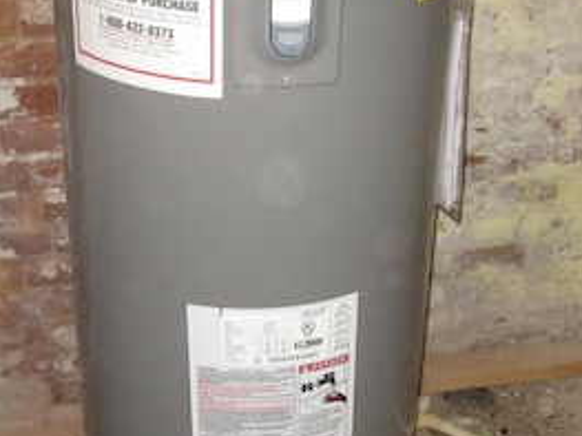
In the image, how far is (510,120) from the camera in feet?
6.73

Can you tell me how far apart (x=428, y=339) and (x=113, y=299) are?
1102 mm

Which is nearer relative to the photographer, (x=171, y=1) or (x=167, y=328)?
(x=171, y=1)

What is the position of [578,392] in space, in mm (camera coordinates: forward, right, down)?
(2299, 617, 377)

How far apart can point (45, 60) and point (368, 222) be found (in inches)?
28.4

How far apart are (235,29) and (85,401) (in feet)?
2.26

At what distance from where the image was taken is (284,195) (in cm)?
120

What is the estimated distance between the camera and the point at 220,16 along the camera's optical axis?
1.08 metres

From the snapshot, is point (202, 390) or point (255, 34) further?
point (202, 390)

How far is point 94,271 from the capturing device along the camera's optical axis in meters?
1.34

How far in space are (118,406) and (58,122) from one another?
1.91 ft

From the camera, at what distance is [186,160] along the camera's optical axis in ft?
3.87

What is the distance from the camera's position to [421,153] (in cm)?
129

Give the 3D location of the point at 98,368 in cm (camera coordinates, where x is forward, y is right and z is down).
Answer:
(142, -27, 21)

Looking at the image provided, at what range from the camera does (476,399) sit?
7.41 feet

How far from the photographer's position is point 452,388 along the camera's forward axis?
7.38 ft

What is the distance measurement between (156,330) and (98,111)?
11.5 inches

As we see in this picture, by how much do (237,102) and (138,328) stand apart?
35 centimetres

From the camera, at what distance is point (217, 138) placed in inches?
45.6

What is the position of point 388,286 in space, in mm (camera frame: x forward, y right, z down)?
(1336, 122, 87)
